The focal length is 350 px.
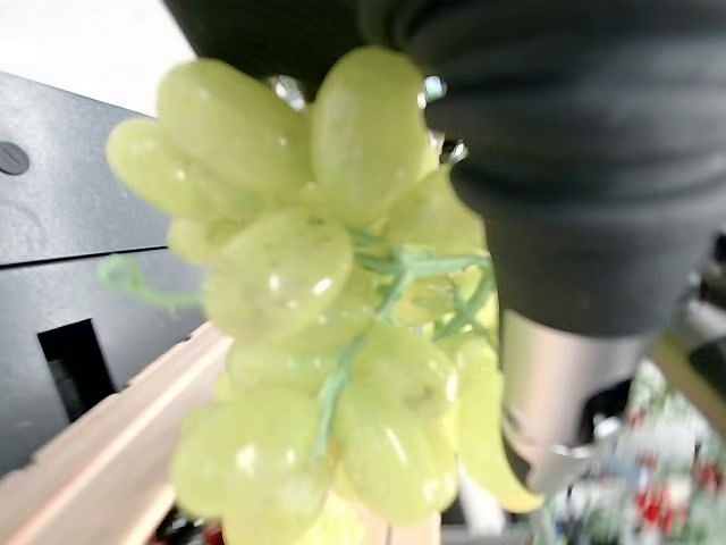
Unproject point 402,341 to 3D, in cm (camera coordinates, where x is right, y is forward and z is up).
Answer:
(0.8, 9.7, -1.4)

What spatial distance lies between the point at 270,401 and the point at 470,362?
0.195 feet

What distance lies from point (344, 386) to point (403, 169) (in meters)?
0.057

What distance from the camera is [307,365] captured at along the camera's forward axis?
9.5 cm

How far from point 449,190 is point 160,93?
0.069 meters

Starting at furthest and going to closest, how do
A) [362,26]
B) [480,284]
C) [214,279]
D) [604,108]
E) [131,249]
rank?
1. [131,249]
2. [480,284]
3. [214,279]
4. [362,26]
5. [604,108]

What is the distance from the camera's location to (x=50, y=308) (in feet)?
0.804

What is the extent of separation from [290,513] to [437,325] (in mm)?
64

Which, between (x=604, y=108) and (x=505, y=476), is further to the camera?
(x=505, y=476)

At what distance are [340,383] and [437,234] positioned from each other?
4.7 centimetres

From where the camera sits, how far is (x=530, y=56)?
0.041 m

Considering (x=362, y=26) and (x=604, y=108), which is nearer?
(x=604, y=108)

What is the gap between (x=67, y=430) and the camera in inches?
9.11

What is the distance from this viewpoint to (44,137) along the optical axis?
272mm

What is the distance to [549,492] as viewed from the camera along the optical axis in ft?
0.267

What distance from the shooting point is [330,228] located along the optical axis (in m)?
0.085

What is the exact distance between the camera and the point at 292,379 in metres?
0.095

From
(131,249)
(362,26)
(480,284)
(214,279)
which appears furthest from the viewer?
(131,249)

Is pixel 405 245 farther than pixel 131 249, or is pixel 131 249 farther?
pixel 131 249

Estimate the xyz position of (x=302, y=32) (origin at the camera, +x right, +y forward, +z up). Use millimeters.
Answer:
(-13, 68, 49)

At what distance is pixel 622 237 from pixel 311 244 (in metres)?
0.059

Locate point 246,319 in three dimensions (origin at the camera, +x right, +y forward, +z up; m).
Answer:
(-0.029, 0.083, -0.007)

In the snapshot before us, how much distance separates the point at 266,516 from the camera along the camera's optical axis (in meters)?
0.086
